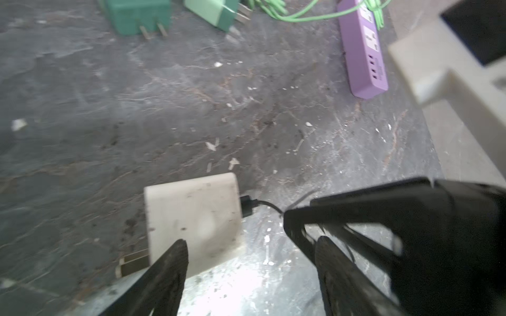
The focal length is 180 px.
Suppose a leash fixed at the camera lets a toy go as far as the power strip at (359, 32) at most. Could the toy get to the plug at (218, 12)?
yes
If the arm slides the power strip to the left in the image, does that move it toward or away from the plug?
toward
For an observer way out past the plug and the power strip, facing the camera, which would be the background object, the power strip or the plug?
the plug
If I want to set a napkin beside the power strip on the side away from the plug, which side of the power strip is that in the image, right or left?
right
